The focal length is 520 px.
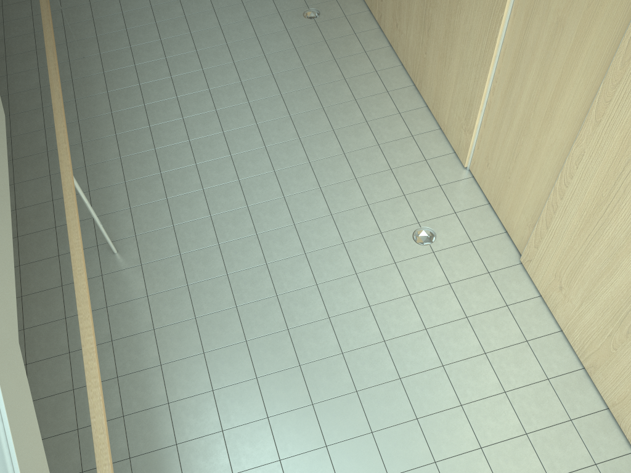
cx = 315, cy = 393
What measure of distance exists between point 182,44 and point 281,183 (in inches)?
91.0

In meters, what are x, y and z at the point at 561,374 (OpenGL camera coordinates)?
(1.71, 0.13, -3.65)

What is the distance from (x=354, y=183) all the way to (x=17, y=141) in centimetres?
323

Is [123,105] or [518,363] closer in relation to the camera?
[518,363]

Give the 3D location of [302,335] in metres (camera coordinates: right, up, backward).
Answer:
(-0.09, 0.42, -3.88)

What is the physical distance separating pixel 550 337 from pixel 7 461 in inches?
136

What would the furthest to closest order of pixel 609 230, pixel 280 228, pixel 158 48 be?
1. pixel 158 48
2. pixel 280 228
3. pixel 609 230

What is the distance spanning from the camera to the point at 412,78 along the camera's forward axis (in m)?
5.01

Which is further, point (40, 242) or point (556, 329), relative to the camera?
point (40, 242)

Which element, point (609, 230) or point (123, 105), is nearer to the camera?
point (609, 230)

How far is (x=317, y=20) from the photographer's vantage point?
5.52m

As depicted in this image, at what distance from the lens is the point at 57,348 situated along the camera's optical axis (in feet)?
12.9

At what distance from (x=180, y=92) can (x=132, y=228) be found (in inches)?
68.7

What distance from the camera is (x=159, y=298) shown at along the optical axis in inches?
161

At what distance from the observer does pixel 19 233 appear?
4.45 meters

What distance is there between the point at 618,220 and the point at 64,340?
3.79 m

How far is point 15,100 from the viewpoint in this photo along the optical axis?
17.1 ft

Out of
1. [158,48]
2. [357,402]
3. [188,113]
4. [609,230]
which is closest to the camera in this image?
[609,230]

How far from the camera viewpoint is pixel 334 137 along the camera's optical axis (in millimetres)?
4762

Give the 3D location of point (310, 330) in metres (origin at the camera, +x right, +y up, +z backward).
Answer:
(-0.03, 0.47, -3.90)

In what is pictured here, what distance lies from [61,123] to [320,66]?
2.71 metres

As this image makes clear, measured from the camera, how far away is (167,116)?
197 inches

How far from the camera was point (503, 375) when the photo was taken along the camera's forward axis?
12.0ft
